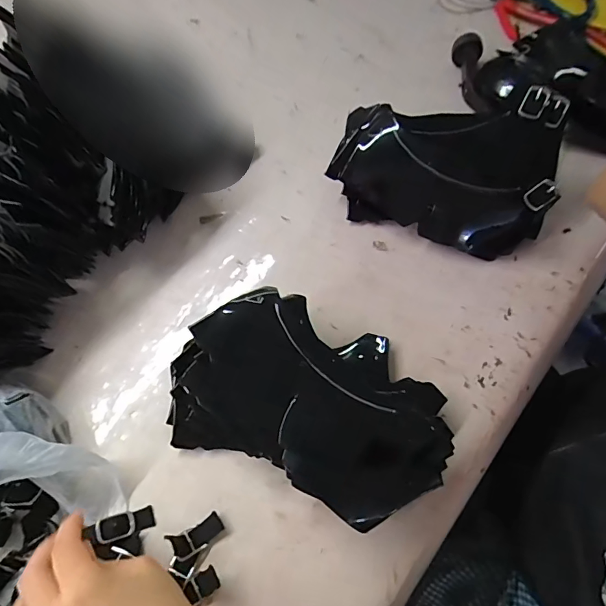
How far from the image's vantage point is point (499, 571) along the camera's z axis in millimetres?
364

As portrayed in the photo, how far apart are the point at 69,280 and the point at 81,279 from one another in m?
0.010

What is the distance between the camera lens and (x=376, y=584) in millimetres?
291

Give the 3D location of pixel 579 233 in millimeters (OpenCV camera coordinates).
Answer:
(269, -67, 391)

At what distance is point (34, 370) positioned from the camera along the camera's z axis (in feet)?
1.290

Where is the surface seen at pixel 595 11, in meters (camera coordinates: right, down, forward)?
(0.347, -0.344, 0.492)

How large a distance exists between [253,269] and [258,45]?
347mm

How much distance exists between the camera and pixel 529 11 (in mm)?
515

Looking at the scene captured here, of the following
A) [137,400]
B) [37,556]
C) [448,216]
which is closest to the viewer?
[37,556]

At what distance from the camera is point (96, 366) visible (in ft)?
1.288

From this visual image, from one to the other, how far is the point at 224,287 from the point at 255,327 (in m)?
0.106

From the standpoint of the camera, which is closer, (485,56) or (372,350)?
(372,350)

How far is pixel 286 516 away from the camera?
12.39 inches

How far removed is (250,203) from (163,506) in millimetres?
298

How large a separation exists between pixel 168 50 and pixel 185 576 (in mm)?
640

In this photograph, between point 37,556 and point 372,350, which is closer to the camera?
point 37,556

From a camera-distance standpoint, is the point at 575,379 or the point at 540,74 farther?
the point at 540,74

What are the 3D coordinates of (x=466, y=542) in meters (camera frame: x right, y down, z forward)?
(0.162, 0.237, 0.389)

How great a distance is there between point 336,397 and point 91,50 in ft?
1.948

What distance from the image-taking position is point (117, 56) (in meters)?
0.618

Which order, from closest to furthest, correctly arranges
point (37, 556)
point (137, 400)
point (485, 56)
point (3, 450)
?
1. point (37, 556)
2. point (3, 450)
3. point (137, 400)
4. point (485, 56)

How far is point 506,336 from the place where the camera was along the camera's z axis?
0.359 m

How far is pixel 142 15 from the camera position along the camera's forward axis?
0.616 meters
